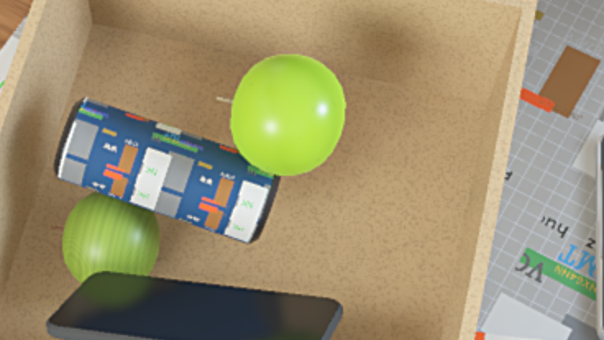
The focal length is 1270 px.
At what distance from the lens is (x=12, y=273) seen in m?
0.83

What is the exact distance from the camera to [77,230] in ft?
2.56

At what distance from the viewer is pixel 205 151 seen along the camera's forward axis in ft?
2.53

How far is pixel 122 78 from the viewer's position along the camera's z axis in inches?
35.43

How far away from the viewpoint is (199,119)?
2.913 ft

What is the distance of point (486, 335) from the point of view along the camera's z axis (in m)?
0.75

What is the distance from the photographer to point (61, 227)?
0.81 m

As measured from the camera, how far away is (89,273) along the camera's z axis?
784mm
